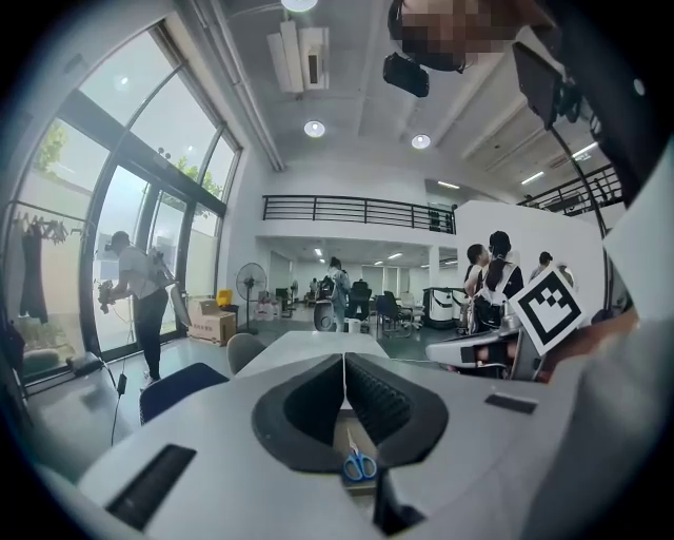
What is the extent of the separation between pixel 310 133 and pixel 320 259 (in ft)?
16.15

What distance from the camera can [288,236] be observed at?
4.23 m

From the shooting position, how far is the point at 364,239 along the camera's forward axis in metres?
4.22

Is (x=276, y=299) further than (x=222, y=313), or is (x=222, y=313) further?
(x=276, y=299)

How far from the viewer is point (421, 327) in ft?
12.19

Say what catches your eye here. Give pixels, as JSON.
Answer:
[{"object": "scissors", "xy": [360, 464]}]

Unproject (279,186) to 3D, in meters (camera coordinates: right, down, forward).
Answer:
(-1.843, -2.670, 4.423)

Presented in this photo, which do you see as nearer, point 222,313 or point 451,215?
point 222,313

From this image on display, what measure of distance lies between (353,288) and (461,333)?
270.5 centimetres

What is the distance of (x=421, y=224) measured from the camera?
4.44m

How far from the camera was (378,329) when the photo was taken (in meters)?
3.58

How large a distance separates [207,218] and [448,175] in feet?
23.65

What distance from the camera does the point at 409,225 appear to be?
4.45m

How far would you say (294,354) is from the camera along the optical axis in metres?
0.85

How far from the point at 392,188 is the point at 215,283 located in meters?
5.39

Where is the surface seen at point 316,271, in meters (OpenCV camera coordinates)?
(-1.032, -0.020, 7.216)

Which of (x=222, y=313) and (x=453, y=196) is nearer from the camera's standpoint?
(x=222, y=313)

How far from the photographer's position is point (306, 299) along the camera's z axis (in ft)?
22.40
